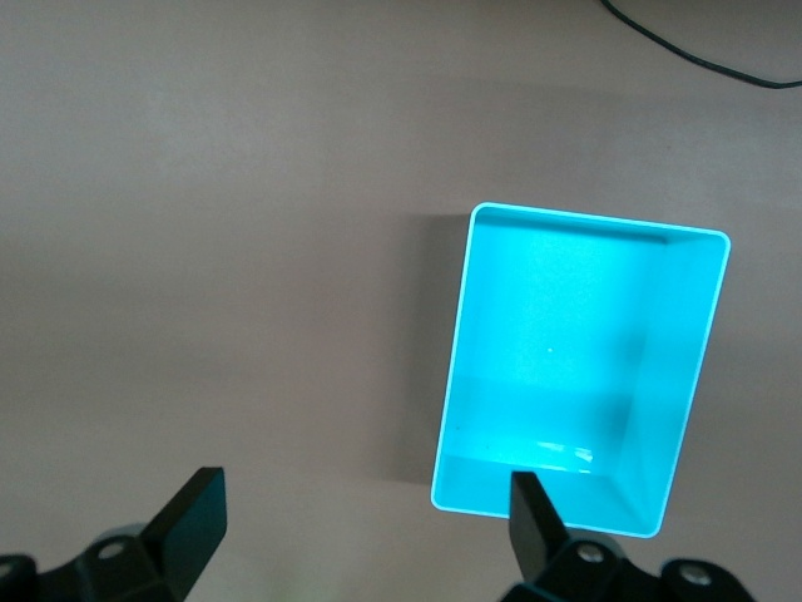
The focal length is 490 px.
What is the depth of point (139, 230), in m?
0.55
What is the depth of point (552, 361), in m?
0.55
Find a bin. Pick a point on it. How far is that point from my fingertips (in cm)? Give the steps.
Where the fingertips would meet: at (372, 479), depth ≈ 16.4 cm
Bin: at (683, 376), depth ≈ 45.6 cm
Ahead = object depth - fingertip depth = 45.6 - 16.4 = 29.2 cm
Right of the fingertips ≈ 27.5 cm
Down from the fingertips ≈ 1.0 cm
Distance = sqrt(ahead^2 + right^2 + down^2) = sqrt(29.2^2 + 27.5^2 + 1.0^2) = 40.1 cm
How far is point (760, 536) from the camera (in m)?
0.57
